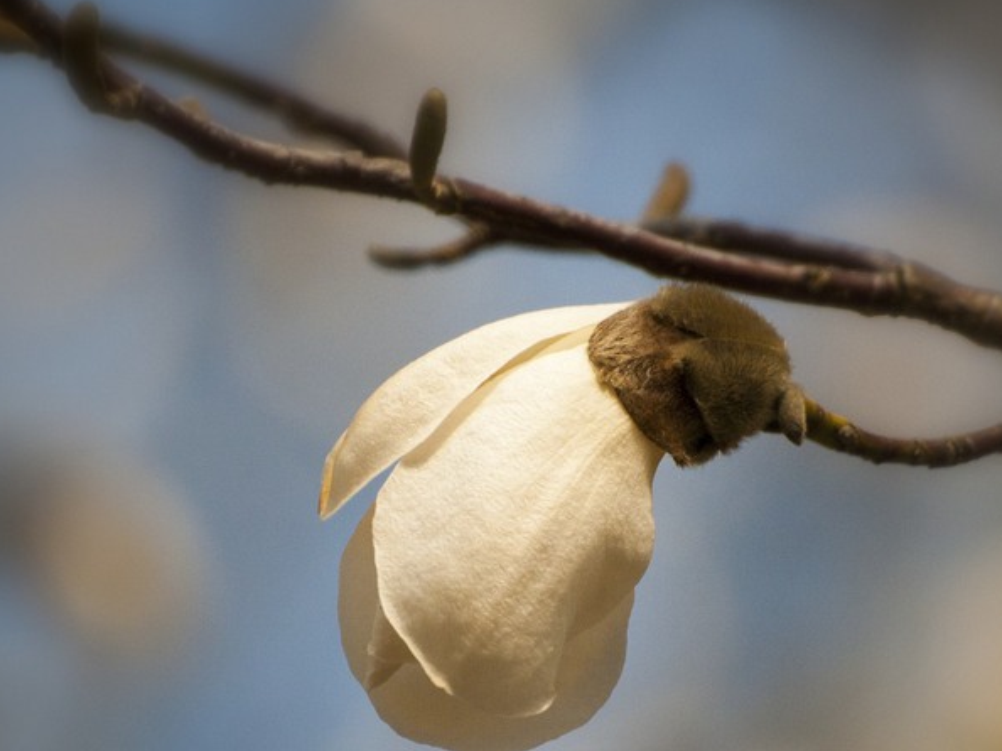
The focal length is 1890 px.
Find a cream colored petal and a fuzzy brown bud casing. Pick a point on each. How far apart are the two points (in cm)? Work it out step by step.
Cream colored petal: at (515, 530), depth ≈ 19.6 cm
Fuzzy brown bud casing: at (697, 372), depth ≈ 20.8 cm
Offset in the image plane ≈ 2.6 cm
Depth offset = 20.8 - 19.6 = 1.2 cm
Distance = √(offset in the image plane² + depth offset²) = √(2.6² + 1.2²) = 2.9 cm
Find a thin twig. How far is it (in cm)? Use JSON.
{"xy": [967, 443], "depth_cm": 21.3}
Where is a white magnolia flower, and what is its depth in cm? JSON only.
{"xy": [533, 505], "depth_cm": 19.7}
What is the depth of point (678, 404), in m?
0.209
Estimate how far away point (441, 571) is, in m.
0.193
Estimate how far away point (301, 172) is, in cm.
19.3
